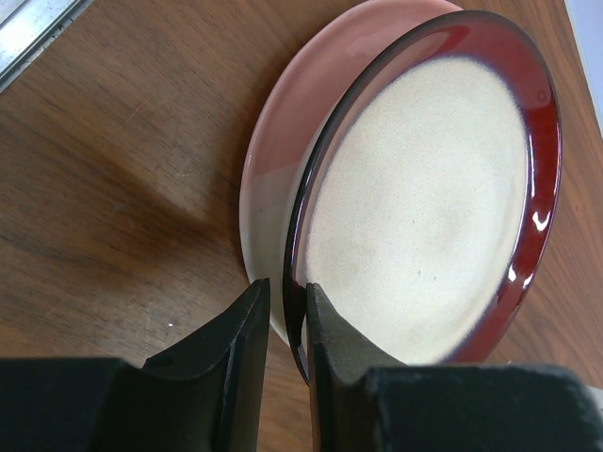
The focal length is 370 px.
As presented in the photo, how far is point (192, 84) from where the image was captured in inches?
5.87

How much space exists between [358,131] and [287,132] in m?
0.034

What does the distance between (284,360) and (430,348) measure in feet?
0.328

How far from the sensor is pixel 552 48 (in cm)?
26.3

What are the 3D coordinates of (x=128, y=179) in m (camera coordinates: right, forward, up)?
(-0.071, 0.145, 0.020)

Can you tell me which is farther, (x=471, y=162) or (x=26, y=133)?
(x=471, y=162)

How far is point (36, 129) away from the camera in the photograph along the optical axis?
5.02 inches

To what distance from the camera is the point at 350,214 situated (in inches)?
7.26

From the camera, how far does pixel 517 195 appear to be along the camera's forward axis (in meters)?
0.251

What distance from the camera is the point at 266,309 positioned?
13.1 centimetres

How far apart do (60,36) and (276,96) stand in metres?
0.080

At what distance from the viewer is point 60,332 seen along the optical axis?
5.72 inches

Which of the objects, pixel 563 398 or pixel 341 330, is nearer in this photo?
pixel 563 398

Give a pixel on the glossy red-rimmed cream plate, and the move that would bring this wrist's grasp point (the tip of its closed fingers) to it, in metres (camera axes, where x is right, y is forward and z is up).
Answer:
(424, 207), offset (0.076, 0.064, 0.037)

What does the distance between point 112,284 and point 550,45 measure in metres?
0.318

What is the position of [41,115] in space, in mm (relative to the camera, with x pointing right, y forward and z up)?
(-93, 127, 40)

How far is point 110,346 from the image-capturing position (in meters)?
0.156

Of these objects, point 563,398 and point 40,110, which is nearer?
point 563,398
